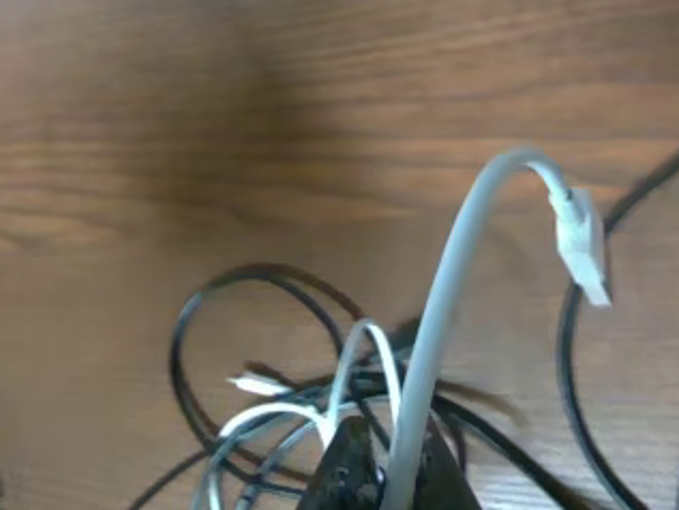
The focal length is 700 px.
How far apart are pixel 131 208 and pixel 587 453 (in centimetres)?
27.3

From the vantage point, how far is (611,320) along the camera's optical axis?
0.28 m

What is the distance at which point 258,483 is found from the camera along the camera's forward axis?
342 mm

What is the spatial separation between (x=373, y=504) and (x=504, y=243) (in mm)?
238

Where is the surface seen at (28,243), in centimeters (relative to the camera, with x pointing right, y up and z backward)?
(-19.2, 0.8, -43.8)

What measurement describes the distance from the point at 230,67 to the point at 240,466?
0.21 metres

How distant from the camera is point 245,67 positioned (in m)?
0.38

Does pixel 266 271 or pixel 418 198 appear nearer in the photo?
pixel 418 198

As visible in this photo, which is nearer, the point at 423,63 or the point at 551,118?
the point at 551,118

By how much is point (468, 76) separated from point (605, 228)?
0.312 feet

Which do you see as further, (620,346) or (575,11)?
(575,11)

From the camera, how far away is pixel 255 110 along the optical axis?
14.62 inches

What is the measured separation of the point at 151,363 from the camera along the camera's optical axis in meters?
0.38

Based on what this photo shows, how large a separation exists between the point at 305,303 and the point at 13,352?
205mm

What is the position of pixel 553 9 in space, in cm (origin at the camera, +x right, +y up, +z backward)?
(9.6, 11.0, -30.4)

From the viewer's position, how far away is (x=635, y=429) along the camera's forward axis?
0.884 feet

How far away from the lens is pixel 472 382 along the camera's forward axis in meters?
0.30

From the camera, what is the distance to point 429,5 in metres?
0.33

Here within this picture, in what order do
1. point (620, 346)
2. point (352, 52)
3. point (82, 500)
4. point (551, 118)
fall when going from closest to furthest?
point (620, 346), point (551, 118), point (352, 52), point (82, 500)

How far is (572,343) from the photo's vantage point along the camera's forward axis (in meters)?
0.28

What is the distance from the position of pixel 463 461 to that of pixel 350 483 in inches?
9.39

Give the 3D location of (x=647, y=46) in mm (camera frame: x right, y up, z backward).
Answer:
(130, 88, -283)

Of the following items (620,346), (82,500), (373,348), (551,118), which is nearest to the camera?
(620,346)
